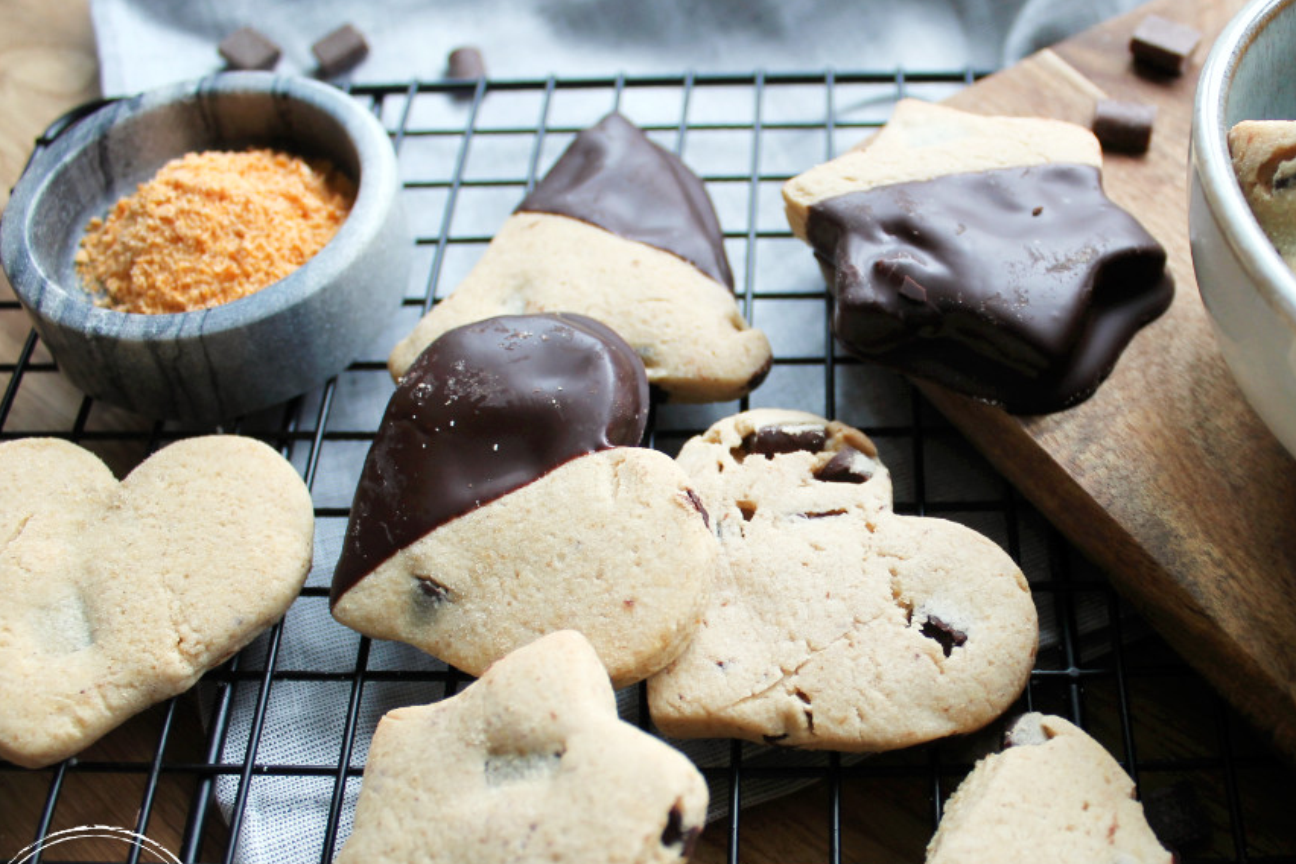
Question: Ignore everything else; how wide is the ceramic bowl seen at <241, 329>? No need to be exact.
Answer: Approximately 7 centimetres

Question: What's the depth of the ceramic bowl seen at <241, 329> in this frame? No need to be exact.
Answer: Approximately 28 centimetres

